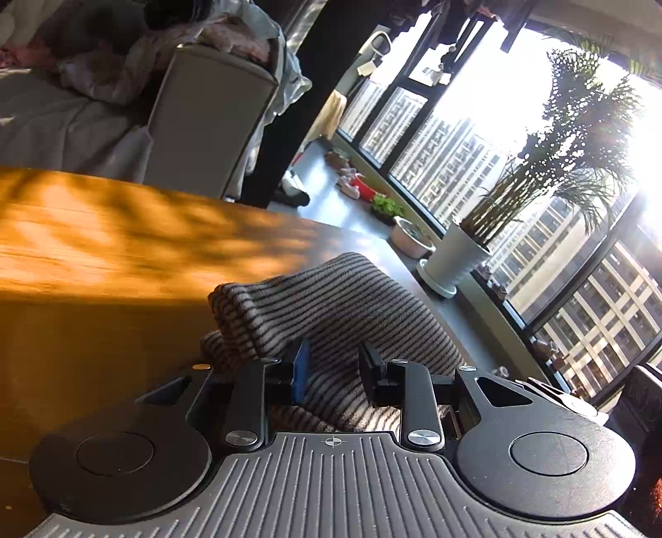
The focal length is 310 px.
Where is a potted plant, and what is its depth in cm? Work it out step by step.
Position in the image: (384, 208)
Edges: (372, 202), (397, 216)
Apparent size = sqrt((397 - 372)^2 + (216 - 202)^2) = 29 px
Real size ≈ 22.6 cm
Distance from the camera = focal length * real size / apparent size = 310 * 22.6 / 29 = 241.6 cm
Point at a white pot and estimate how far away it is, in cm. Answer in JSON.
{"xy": [458, 255], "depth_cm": 171.2}
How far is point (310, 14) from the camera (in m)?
0.767
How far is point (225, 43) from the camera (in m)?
0.494
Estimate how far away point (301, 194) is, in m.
1.697
